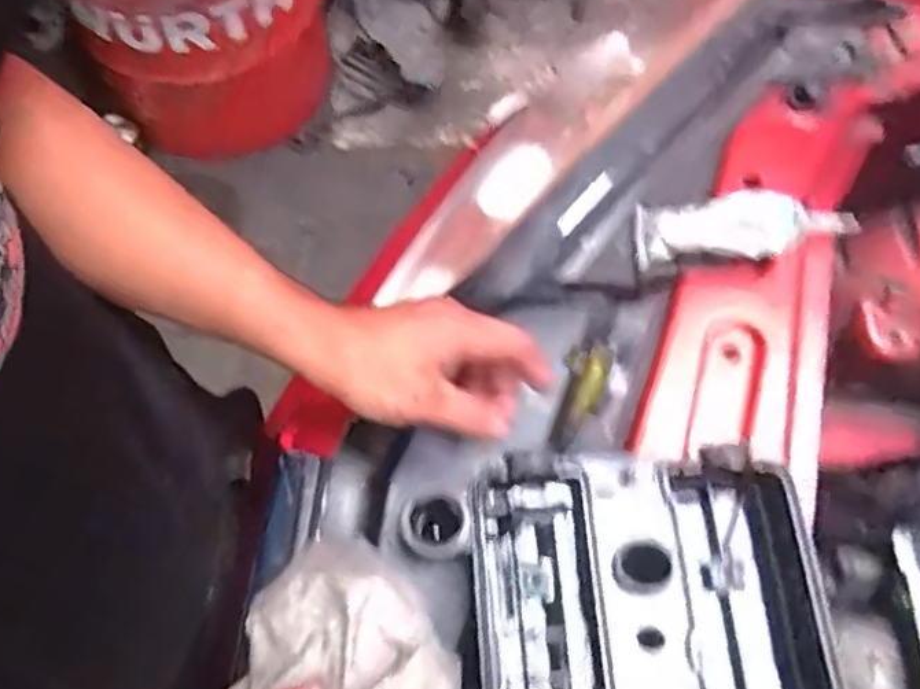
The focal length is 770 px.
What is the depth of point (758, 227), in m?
0.536
